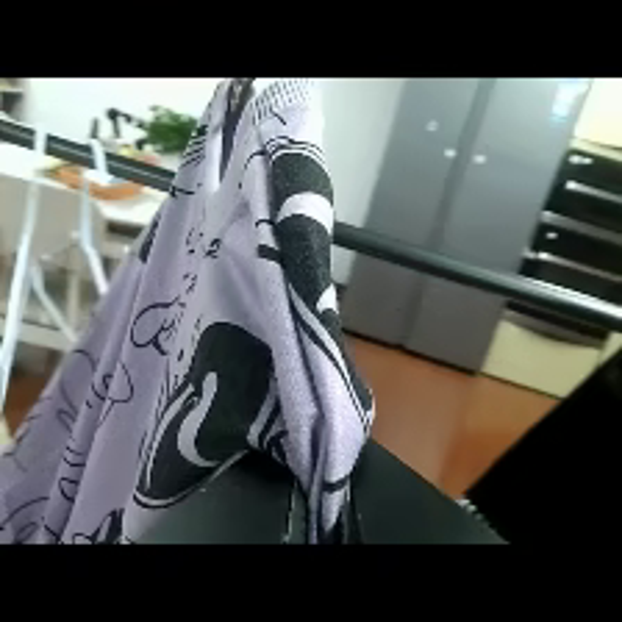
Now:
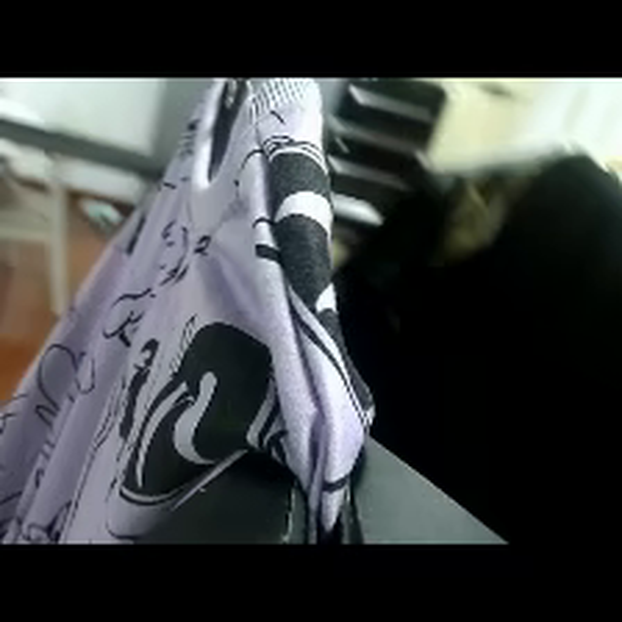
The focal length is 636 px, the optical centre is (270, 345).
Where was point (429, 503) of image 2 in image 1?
on the gripper
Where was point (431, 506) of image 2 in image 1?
on the gripper
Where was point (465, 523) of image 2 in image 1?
on the gripper
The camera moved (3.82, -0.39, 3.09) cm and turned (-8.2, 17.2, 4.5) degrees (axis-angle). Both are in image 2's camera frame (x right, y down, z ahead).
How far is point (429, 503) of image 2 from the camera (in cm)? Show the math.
Match in image 1: it moves with the camera, so can't triangulate
Depth ≈ 11.8 cm
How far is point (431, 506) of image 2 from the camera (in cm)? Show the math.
Match in image 1: it moves with the camera, so can't triangulate
Depth ≈ 11.6 cm
